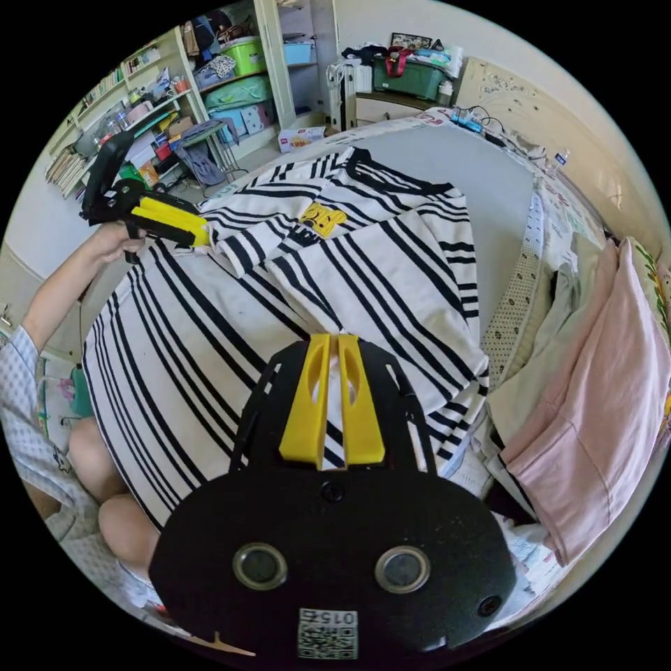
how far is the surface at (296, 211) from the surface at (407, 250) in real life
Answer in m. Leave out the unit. 0.182
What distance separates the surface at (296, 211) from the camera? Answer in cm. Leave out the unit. 26.9
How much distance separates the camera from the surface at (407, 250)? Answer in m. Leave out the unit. 0.237
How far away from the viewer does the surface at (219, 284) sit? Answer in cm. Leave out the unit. 24.8
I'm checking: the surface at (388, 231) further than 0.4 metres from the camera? No.
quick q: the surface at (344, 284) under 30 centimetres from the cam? Yes.
